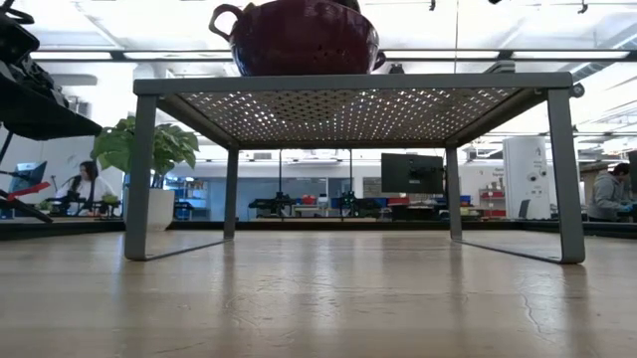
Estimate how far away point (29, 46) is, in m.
0.352
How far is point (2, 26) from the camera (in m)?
0.310
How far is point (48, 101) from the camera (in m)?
0.369
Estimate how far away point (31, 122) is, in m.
0.299
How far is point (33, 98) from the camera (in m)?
0.299
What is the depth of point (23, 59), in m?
0.365
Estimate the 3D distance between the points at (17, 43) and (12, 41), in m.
0.006
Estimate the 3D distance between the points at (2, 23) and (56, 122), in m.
0.110
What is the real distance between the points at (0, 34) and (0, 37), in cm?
0.3
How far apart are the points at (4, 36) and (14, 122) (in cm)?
10.0
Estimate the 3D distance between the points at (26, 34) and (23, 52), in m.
0.024
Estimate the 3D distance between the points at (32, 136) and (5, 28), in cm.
11.3
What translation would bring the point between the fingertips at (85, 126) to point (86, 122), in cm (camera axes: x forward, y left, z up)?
2.6, 1.8, 0.9
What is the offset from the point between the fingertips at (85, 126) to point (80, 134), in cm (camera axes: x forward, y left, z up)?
2.5, 2.4, -0.5
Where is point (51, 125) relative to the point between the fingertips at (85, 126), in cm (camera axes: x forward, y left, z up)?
-3.4, 0.8, -0.4
